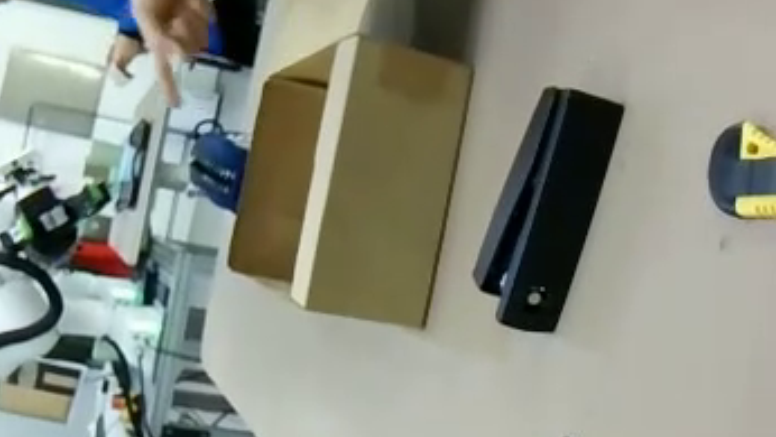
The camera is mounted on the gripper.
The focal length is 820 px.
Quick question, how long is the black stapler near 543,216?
~12.1 cm.
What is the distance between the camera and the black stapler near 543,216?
~38.9 cm.
